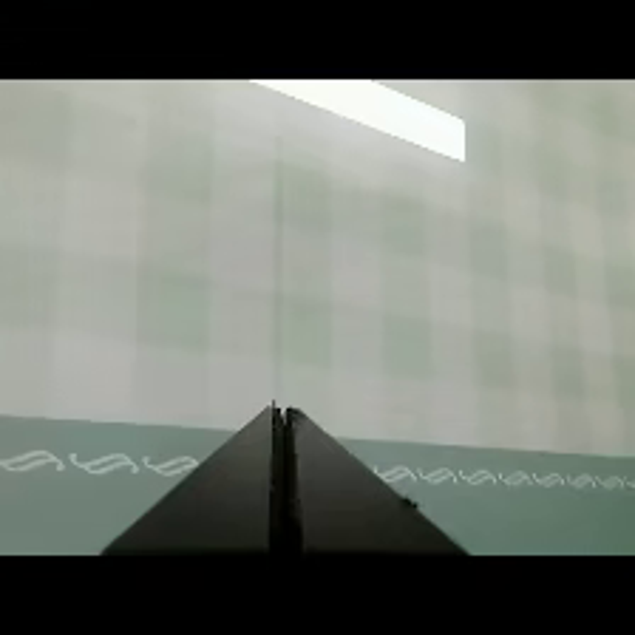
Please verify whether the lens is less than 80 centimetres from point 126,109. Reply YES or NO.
YES
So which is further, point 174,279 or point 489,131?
point 489,131
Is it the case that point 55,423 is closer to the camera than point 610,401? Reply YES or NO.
YES
